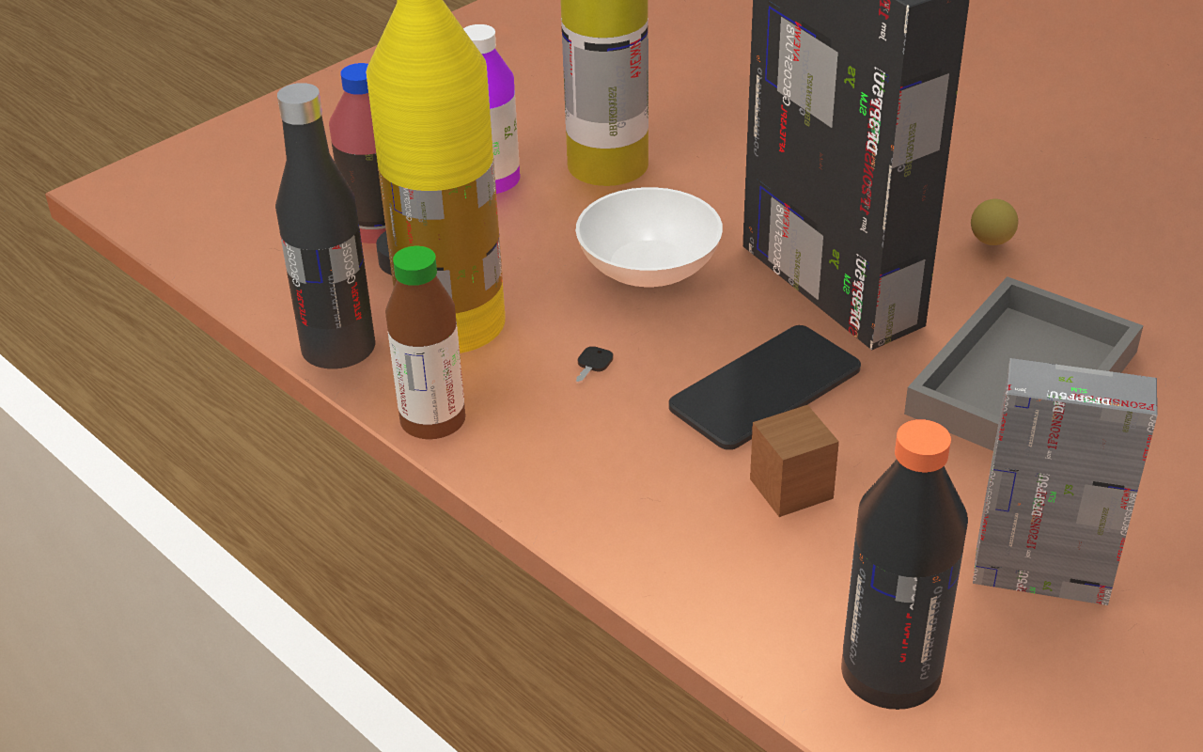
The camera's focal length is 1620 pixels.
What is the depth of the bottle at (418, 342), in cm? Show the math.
Physical size ≈ 4.8 cm
Edge pixels: (390, 346), (456, 338)
Apparent size = √((456 − 390)² + (346 − 338)²) = 66 px
Depth = focal length × physical size / apparent size = 1620 × 4.8 / 66 = 117.8 cm
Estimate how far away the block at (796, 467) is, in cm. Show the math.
Physical size ≈ 6.9 cm
Edge pixels: (779, 413), (809, 505)
Apparent size = √((809 − 779)² + (505 − 413)²) = 97 px
Depth = focal length × physical size / apparent size = 1620 × 6.9 / 97 = 115.2 cm
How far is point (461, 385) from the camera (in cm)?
121.3
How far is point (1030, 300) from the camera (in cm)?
130.5
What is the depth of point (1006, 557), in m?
1.069
